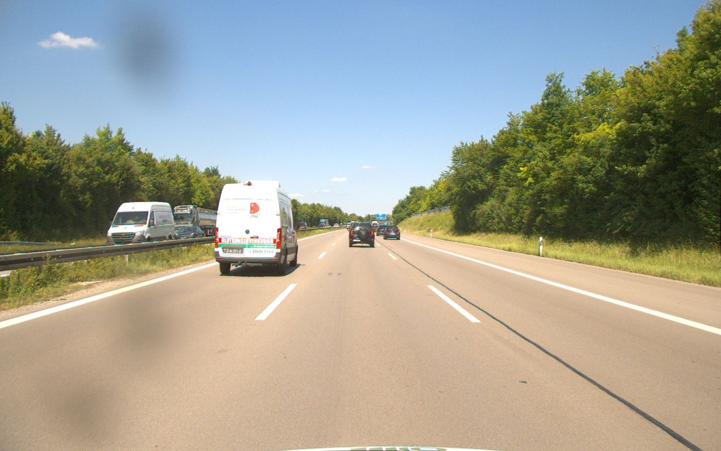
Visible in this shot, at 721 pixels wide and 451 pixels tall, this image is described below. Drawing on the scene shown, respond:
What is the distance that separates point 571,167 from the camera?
35230 millimetres

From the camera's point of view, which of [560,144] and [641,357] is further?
[560,144]

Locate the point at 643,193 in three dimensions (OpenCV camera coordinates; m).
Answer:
(13.49, -1.30, 29.52)

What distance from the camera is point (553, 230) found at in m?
41.5

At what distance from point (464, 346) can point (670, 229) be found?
2290cm

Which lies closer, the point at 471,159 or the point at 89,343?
the point at 89,343

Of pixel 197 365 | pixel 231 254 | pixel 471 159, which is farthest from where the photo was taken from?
pixel 471 159

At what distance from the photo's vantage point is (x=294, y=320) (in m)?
9.70

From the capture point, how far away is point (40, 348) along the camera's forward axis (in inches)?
288

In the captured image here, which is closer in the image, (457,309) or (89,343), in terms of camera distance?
(89,343)

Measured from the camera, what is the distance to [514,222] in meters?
51.3

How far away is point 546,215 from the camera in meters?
42.5

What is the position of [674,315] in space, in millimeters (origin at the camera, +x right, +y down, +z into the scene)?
(5476, 1586, 10787)

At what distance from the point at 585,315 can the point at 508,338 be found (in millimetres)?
2942

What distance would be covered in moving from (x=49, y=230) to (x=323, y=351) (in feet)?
197

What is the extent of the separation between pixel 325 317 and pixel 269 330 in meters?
1.46

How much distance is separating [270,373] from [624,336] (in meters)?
5.15

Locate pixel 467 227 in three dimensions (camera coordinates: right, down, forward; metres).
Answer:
(12.16, 0.62, 73.21)

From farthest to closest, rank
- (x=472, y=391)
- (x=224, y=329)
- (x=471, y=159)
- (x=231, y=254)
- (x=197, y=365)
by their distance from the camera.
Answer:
(x=471, y=159) > (x=231, y=254) > (x=224, y=329) > (x=197, y=365) > (x=472, y=391)

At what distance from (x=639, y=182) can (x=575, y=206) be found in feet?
26.6

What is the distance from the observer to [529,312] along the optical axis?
35.7 ft

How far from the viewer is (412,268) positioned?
2185 cm

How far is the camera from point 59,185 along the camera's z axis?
5883cm
